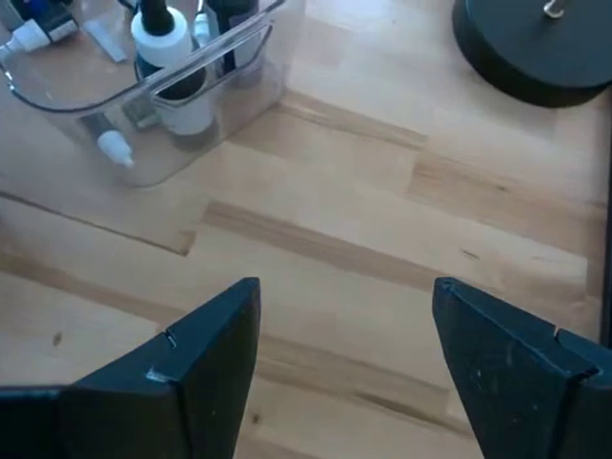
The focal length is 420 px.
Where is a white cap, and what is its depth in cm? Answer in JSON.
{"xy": [163, 50], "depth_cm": 20.5}
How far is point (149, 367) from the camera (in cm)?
6.2
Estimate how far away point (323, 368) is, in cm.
25.7
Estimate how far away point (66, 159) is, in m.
0.281
